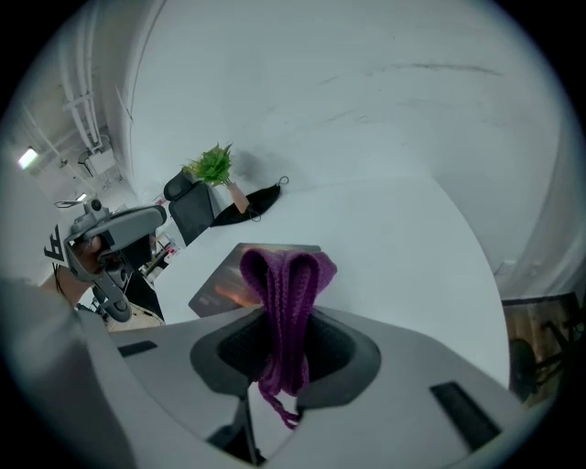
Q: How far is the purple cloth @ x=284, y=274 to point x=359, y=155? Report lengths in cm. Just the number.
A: 43.9
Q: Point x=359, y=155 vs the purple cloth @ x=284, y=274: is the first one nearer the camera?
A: No.
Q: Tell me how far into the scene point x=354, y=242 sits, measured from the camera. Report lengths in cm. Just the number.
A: 23.4
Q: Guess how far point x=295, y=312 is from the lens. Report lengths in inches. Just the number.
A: 3.2
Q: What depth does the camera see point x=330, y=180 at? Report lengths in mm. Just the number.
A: 466
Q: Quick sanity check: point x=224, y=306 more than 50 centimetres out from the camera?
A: No.
